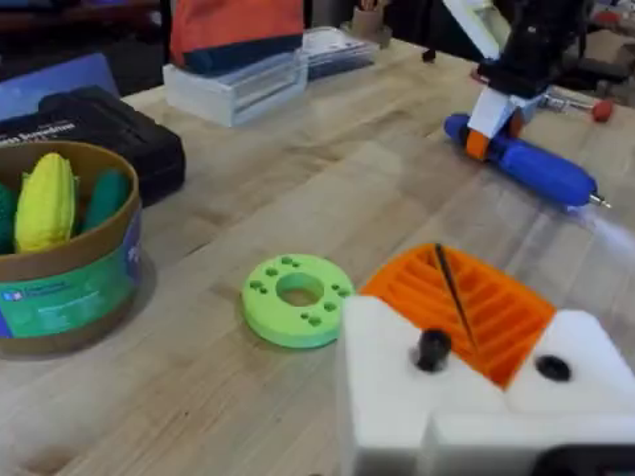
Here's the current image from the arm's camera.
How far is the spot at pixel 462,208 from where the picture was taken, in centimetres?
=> Its depth is about 52.0 centimetres.
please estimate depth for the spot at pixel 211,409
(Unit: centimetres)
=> Maybe 30.8 centimetres.
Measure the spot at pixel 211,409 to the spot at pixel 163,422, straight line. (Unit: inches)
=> Just about 1.2 inches.
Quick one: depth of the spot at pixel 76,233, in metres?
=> About 0.332 metres from the camera.
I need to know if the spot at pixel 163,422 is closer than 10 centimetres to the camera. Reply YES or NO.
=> NO
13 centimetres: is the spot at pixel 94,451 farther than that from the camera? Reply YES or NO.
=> YES
